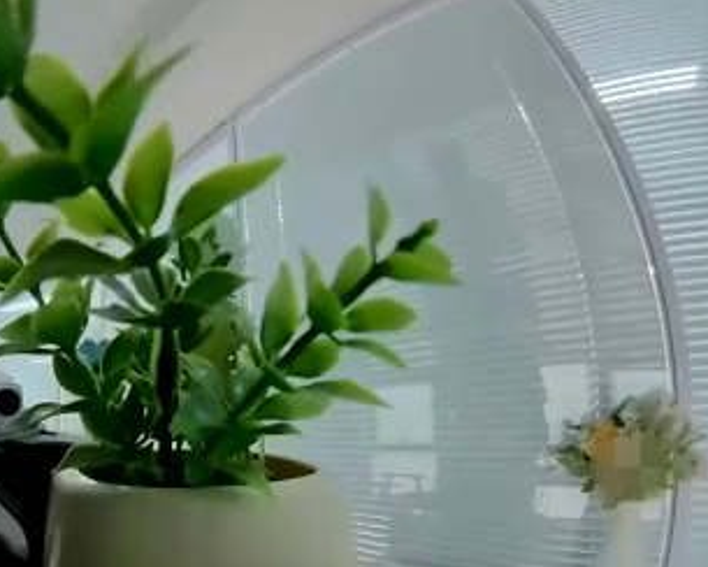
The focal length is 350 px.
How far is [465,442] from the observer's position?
771 mm

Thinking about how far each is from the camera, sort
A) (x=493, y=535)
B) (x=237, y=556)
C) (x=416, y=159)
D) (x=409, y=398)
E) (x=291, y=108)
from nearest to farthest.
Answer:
1. (x=237, y=556)
2. (x=493, y=535)
3. (x=409, y=398)
4. (x=416, y=159)
5. (x=291, y=108)

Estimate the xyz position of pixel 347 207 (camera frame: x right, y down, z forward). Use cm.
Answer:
(-1.5, -21.9, 110.3)

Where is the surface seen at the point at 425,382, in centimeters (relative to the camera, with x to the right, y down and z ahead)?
(17.8, 22.2, 85.4)

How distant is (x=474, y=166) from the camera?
3.167ft

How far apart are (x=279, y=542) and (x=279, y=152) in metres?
1.376

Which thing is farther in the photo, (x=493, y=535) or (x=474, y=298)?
(x=474, y=298)

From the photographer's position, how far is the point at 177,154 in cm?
166.4

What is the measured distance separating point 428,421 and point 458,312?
0.850ft

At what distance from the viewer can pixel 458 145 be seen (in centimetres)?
100.2

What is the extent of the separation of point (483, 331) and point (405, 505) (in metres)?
0.440

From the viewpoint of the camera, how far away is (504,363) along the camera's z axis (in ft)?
2.616

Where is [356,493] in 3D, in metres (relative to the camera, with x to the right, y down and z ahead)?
(0.041, 0.526, 0.824)

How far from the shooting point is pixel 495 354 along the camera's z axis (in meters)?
0.811

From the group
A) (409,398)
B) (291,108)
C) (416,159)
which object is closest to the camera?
(409,398)

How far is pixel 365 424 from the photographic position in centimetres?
88.0

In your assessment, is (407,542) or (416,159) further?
(416,159)

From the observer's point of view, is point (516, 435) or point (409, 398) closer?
point (516, 435)

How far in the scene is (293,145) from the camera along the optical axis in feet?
4.210

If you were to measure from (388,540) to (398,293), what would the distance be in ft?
2.021

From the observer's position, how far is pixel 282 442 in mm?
962

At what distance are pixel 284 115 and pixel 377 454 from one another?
1201 mm

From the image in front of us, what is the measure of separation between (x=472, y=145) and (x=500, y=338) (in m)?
0.487
